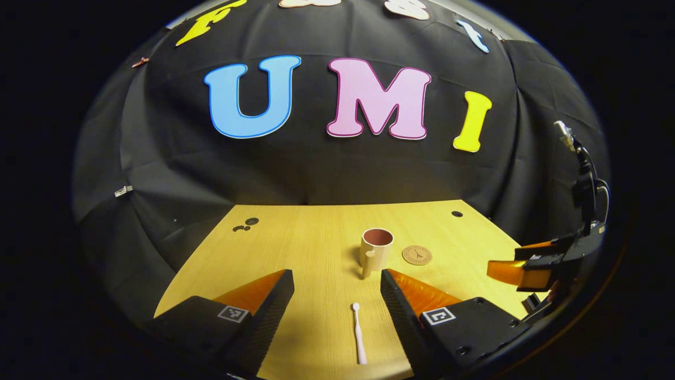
Estimate the camera's range to the cream cup at column 375, row 249. (Unit: cm) Answer: It's about 37.4 centimetres away.
So which is further, the wooden desktop at column 295, row 250 or the spot at pixel column 260, row 154? Answer: The spot at pixel column 260, row 154 is the farther one.
distance from camera to the coaster at column 417, row 255? (Unit: cm) Answer: It's about 44.7 centimetres away.
Is the spot at pixel column 312, row 311 farther from the camera than the spot at pixel column 404, row 119? Answer: no
Say how far the cream cup at column 375, row 249 is from the coaster at column 417, row 255. (Unit: cm) Answer: Approximately 17.0 centimetres.
checking depth order, the spot at pixel column 392, row 240 or the spot at pixel column 368, row 86 nearer the camera? Answer: That would be the spot at pixel column 392, row 240.
Hey, which is nearer the camera, the spot at pixel column 264, row 75 or the spot at pixel column 231, row 313? Answer: I'd say the spot at pixel column 231, row 313.
